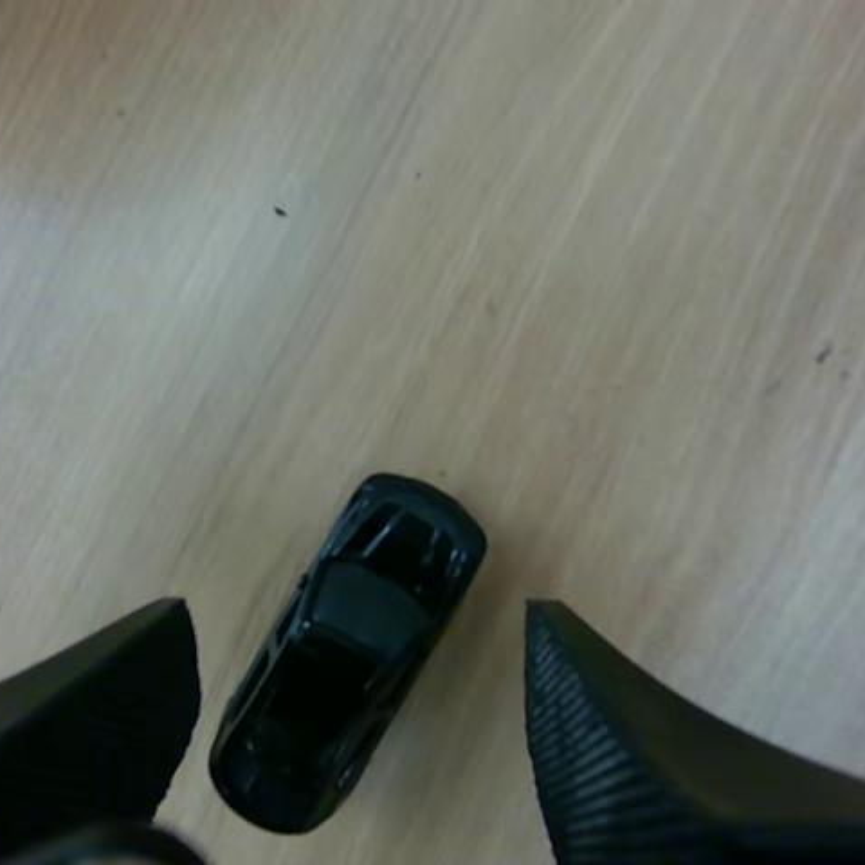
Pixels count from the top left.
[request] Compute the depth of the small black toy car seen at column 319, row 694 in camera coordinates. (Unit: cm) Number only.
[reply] 12.4
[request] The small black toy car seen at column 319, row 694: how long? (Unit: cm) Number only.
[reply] 6.8
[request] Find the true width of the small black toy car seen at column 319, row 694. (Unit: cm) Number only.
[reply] 2.7
